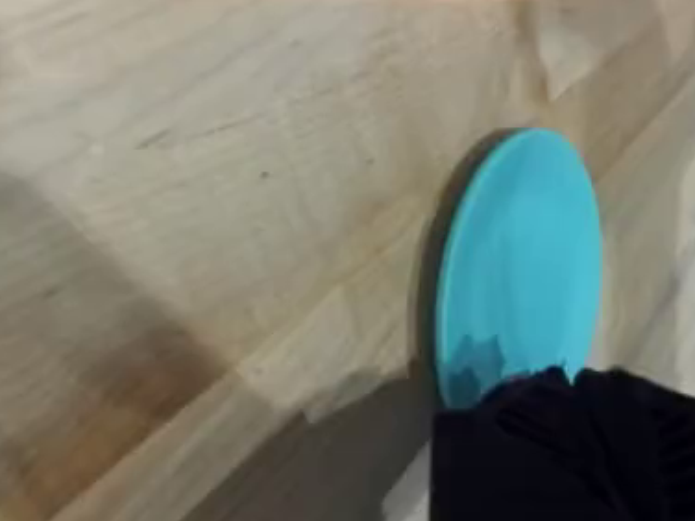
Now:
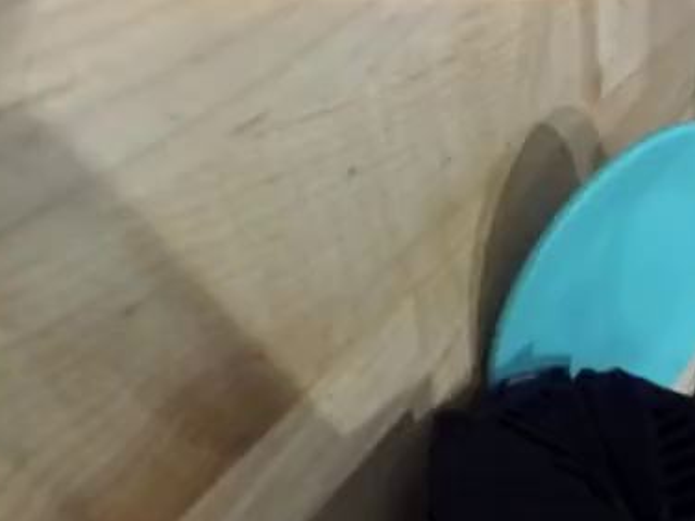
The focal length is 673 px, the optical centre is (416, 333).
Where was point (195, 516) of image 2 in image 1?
[126, 467]
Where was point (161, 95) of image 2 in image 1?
[69, 118]
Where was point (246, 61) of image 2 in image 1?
[148, 87]
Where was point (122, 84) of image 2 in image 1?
[33, 110]
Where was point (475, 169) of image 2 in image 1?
[403, 169]
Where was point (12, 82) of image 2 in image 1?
out of view
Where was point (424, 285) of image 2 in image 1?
[354, 274]
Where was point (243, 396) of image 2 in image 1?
[166, 366]
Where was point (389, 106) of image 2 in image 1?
[299, 117]
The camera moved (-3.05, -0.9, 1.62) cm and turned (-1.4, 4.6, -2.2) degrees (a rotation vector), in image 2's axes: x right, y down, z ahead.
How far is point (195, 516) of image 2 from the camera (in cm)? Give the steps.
In image 1: (126, 467)
Lens distortion: small
Corrected for the turn = (126, 467) rotated by (1.4, -4.6, 2.2) degrees = (56, 442)
Disparity in x = 56 − 195 = -139 px
Pixels from centre = 56 − 416 = -360 px
Depth = (focal length × move right − pixels from centre × move ahead) / disparity = (673 × (-3.05) − (-360) × 1.62) / (-139) = (-2052.65 − (-583.2)) / (-139) = -1469.45 / (-139) = 10.6 cm
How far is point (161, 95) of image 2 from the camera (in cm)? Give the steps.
In image 1: (69, 118)
Lens distortion: small
Corrected for the turn = (69, 118) rotated by (1.4, -4.6, 2.2) degrees = (4, 74)
Disparity in x = 4 − 161 = -157 px
Pixels from centre = 4 − 416 = -412 px
Depth = (focal length × move right − pixels from centre × move ahead) / disparity = (673 × (-3.05) − (-412) × 1.62) / (-157) = (-2052.65 − (-667.44)) / (-157) = -1385.21 / (-157) = 8.8 cm
